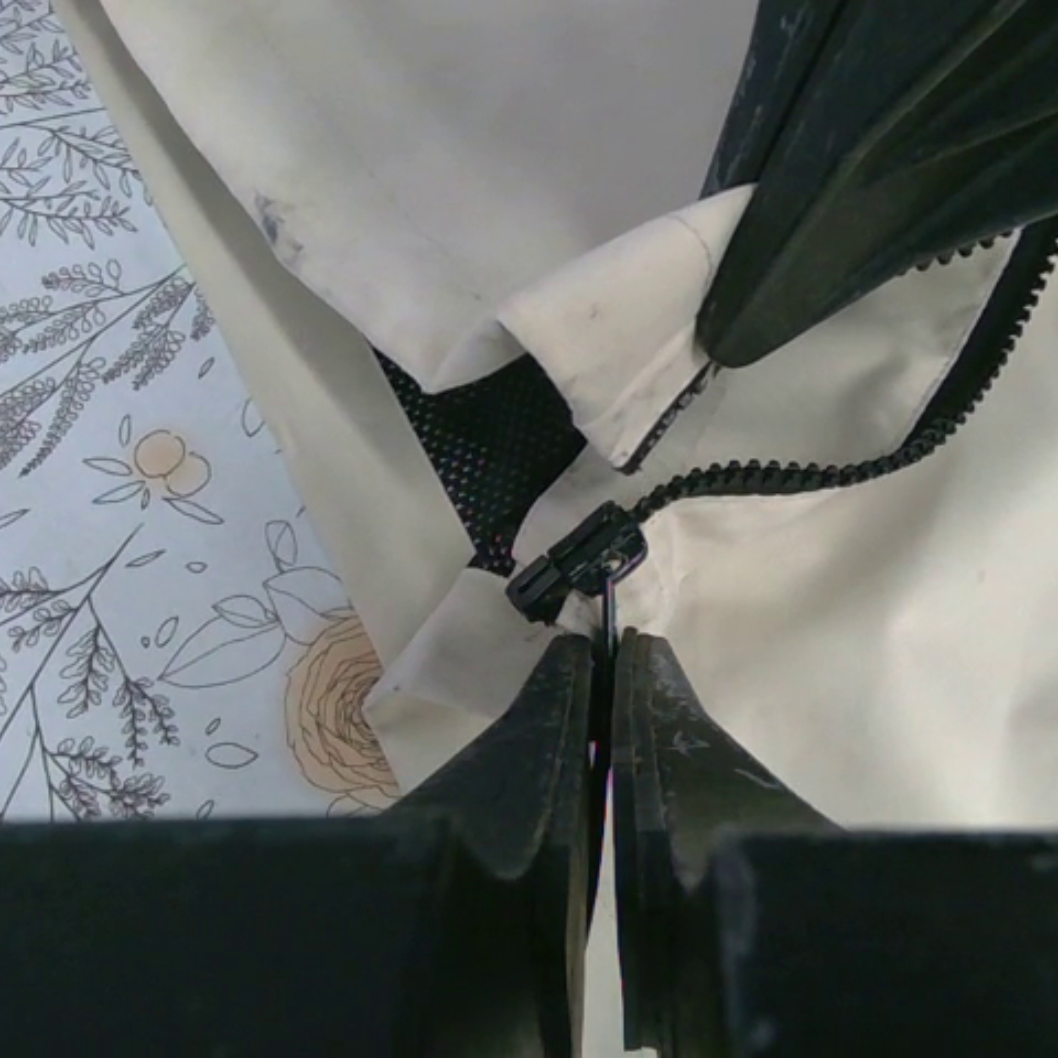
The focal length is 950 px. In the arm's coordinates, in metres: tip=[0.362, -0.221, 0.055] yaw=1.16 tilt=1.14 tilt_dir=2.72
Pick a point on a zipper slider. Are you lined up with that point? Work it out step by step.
Zipper slider: at (571, 569)
Where the gripper would land if lowered vertically: (615, 685)
Error right in the image: about -0.007 m
Error up in the image: about 0.010 m
Image right, in the arm's axes = (cos(yaw), sin(yaw)) = (cos(1.16), sin(1.16)) = (0.399, 0.917)
Image up, in the arm's axes = (-sin(yaw), cos(yaw)) = (-0.917, 0.399)
Move = error right * image right + error up * image up = -0.007 * (0.399, 0.917) + 0.010 * (-0.917, 0.399) = (-0.012, -0.002) m
Target = tip + move = (0.362, -0.221) + (-0.012, -0.002) = (0.350, -0.223) m
Length of the move = sqrt((-0.012)^2 + (-0.002)^2) = 0.012 m
Lined up (within 0.02 m)? 0.012 < 0.02, so yes
